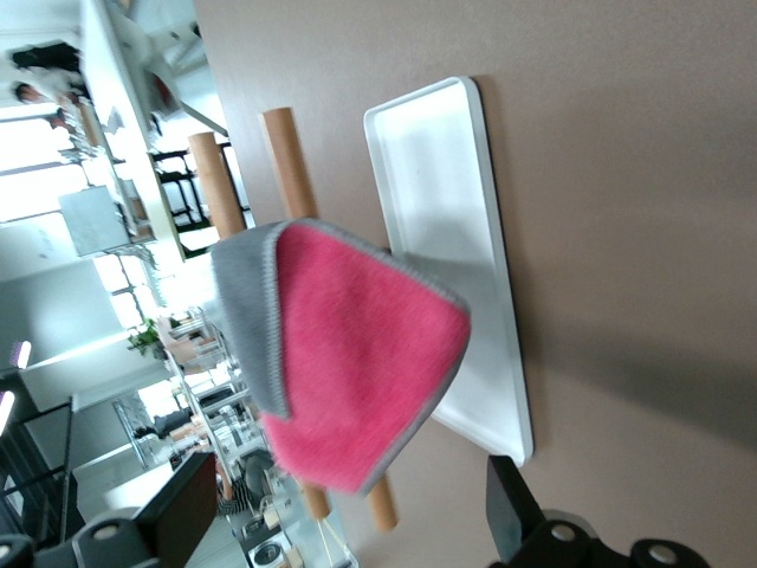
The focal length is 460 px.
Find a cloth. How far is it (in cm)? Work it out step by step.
Location: (349, 361)
Endpoints: (218, 293), (427, 418)
Size in the image = sqrt((427 - 218)^2 + (418 - 293)^2) = 244 px
Actual size ≈ 12.5 cm
Distance from the camera = focal length * actual size / size in the image = 460 * 12.5 / 244 = 23.6 cm
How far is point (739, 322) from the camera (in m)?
0.168
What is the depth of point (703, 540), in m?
0.213
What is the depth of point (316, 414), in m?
0.246
